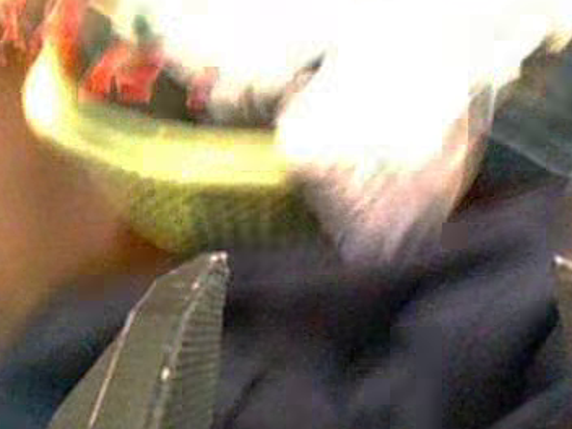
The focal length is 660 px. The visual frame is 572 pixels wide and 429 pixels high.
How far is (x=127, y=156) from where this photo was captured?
0.30m

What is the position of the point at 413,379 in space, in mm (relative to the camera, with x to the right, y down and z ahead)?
(45, 58, 233)

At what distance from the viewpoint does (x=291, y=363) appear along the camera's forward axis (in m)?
0.27

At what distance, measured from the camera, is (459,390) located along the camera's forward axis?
0.23 m

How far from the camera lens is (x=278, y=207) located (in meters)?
0.30

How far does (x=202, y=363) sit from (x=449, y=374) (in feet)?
0.52

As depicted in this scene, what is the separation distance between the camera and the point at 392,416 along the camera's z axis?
8.94 inches

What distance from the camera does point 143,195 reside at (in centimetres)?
32.0

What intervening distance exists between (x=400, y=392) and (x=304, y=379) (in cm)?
4.3

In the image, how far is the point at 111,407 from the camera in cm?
7.4

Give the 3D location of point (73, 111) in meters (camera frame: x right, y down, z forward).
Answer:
(-0.102, -0.050, 0.326)

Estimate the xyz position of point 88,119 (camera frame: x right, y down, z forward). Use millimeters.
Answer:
(-94, -46, 323)

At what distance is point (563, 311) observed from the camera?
0.10m

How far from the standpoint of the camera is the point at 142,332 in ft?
0.28
